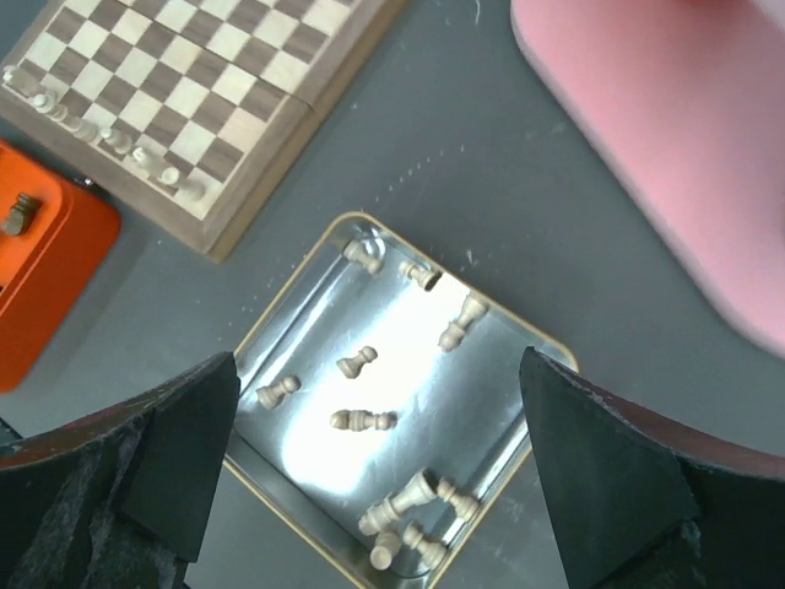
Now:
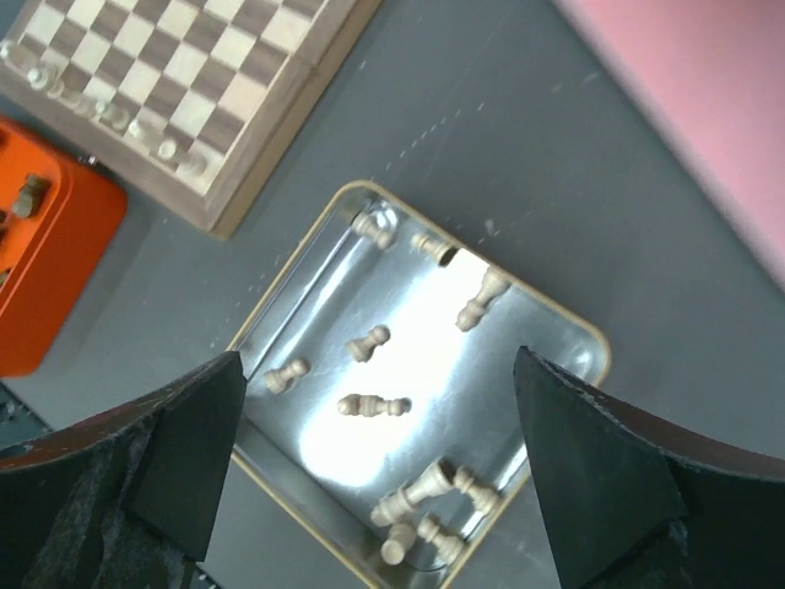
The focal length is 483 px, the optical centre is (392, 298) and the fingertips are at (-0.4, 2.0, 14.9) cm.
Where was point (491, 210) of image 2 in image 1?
[470, 241]
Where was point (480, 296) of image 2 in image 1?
[461, 319]
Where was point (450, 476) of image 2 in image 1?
[434, 486]
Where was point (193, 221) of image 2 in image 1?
[189, 243]
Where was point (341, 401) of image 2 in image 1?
[333, 415]
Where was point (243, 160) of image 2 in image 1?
[241, 188]
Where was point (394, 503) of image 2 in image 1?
[381, 512]
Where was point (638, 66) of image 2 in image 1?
[600, 120]
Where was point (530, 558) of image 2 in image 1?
[506, 563]
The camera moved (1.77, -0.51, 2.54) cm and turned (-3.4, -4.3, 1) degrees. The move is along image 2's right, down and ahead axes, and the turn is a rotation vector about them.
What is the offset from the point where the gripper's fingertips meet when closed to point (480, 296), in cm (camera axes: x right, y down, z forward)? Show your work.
In image 1: (461, 319)
Lens distortion: small
Corrected for the turn = (461, 319) rotated by (3.4, 4.3, -1) degrees = (499, 289)
Parallax in x = 499 − 480 = 19 px
Pixels from centre = 499 − 392 = 107 px
Depth = (focal length × move right − pixels from centre × move ahead) / parallax = (483 × 1.77 − 107 × 2.54) / 19 = (854.91 − 271.78) / 19 = 583.13 / 19 = 30.7 cm
Right of the camera = (x − centre x) × depth / focal length = (480 − 392) × 30.7 / 483 = 5.6 cm
Down from the camera = (y − centre y) × depth / focal length = (296 − 298) × 30.7 / 483 = -0.1 cm
From the fingertips = (right, down, depth) − fingertips = (5.6, -0.1, 30.7) − (-0.4, 2.0, 14.9) = (6.0, -2.1, 15.8) cm
Is that point where the fingertips would close? no
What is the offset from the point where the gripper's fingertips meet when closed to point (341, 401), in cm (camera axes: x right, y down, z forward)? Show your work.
In image 1: (333, 415)
Lens distortion: small
Corrected for the turn = (333, 415) rotated by (3.4, 4.3, -1) degrees = (372, 385)
Parallax in x = 372 − 341 = 31 px
Pixels from centre = 372 − 392 = -20 px
Depth = (focal length × move right − pixels from centre × move ahead) / parallax = (483 × 1.77 − (-20) × 2.54) / 31 = (854.91 − (-50.8)) / 31 = 905.71 / 31 = 29.2 cm
Right of the camera = (x − centre x) × depth / focal length = (341 − 392) × 29.2 / 483 = -3.1 cm
Down from the camera = (y − centre y) × depth / focal length = (401 − 298) × 29.2 / 483 = 6.2 cm
From the fingertips = (right, down, depth) − fingertips = (-3.1, 6.2, 29.2) − (-0.4, 2.0, 14.9) = (-2.7, 4.2, 14.3) cm
Is that point where the fingertips would close? no
